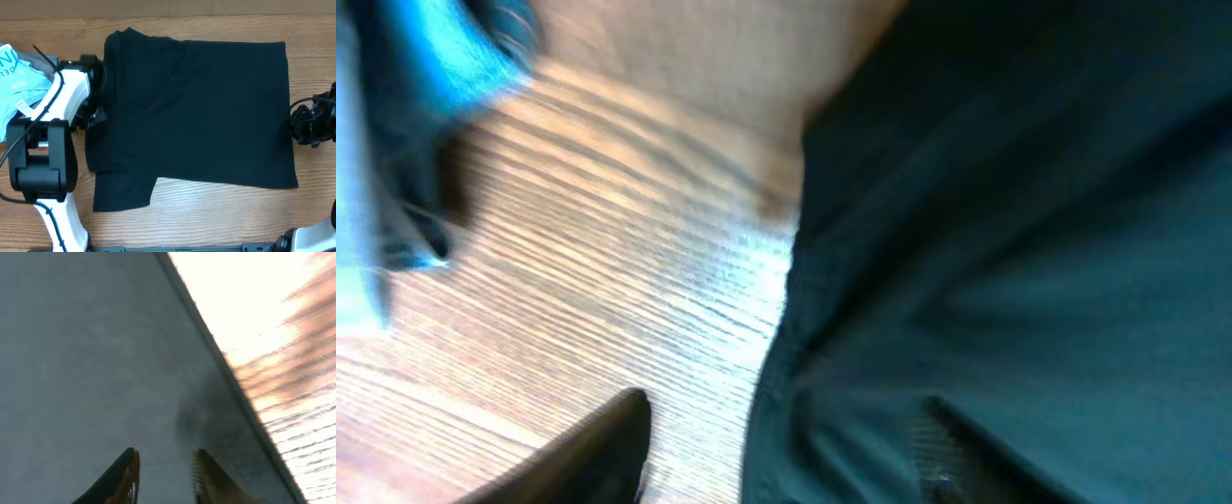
1. Roughly how far is the spot at (247, 435) from the spot at (131, 272) in the actual scene?
Options: 20 cm | 5 cm | 3 cm | 10 cm
10 cm
2. Roughly how far is the flat fabric located at (69, 357) from the spot at (273, 477) in the actual scene?
Options: 6 cm | 14 cm | 3 cm
14 cm
3. Roughly how far is the spot at (202, 265) from the spot at (192, 330) in the actual scene? Answer in centimetres.
3 cm
